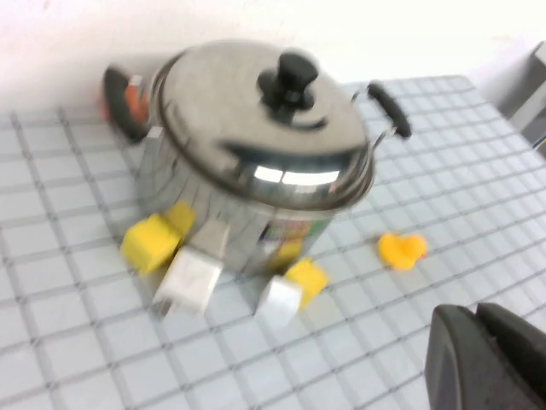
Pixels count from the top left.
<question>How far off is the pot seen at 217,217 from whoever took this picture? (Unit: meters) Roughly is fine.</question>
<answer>0.42 m</answer>
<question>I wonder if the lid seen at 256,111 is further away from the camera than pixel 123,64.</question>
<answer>no</answer>
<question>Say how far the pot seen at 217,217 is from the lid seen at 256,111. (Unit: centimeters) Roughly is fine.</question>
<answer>9 cm</answer>
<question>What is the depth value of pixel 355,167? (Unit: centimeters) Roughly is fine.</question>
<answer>44 cm</answer>
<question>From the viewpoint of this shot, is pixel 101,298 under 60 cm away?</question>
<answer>yes</answer>
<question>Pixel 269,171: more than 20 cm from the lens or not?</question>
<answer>yes</answer>
